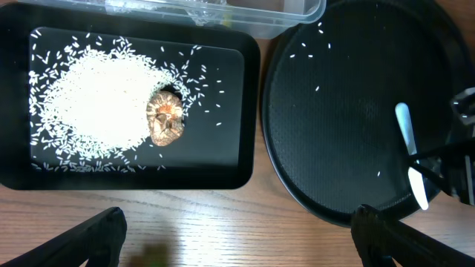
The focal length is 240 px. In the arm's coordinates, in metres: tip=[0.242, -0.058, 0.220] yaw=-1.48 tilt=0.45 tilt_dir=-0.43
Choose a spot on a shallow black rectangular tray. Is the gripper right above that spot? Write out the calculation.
Shallow black rectangular tray: at (208, 158)
Going straight down, the gripper lands at: (198, 147)
Error right in the picture ≈ 0.014 m
Error up in the picture ≈ -0.015 m
Picture right, in the arm's axes = (cos(yaw), sin(yaw)) = (cos(-1.48), sin(-1.48)) = (0.091, -0.996)
Picture up, in the arm's axes = (-sin(yaw), cos(yaw)) = (0.996, 0.091)
Move = error right · picture right + error up · picture up = 0.014 · (0.091, -0.996) + (-0.015) · (0.996, 0.091) = (-0.014, -0.015) m
Target = tip + move = (0.242, -0.058) + (-0.014, -0.015) = (0.228, -0.073) m
Distance to move = √((-0.014)² + (-0.015)²) = 0.021 m
Lined up (within 0.02 m)? 0.021 ≥ 0.02, so no
